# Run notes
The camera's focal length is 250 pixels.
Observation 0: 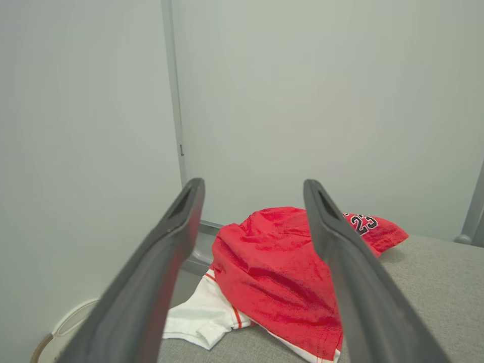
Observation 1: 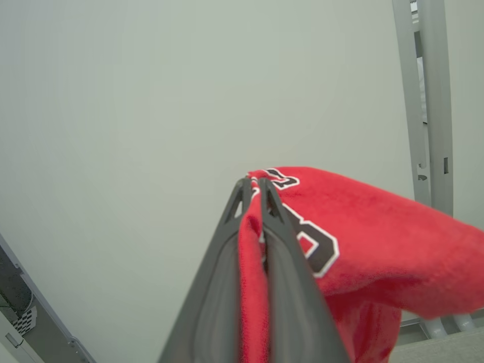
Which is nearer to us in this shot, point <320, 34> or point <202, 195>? point <320, 34>
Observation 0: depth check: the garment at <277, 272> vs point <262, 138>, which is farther point <262, 138>
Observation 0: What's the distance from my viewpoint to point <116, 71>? 21.0 inches
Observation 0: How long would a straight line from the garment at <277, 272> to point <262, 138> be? 23.1 inches
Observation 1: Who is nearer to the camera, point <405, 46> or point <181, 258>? point <405, 46>
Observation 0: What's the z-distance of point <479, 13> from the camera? 19.7 inches
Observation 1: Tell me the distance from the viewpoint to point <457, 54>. 15.3 inches
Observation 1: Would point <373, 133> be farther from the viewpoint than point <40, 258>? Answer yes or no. no
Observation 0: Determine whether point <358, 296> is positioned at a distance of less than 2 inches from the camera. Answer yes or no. no
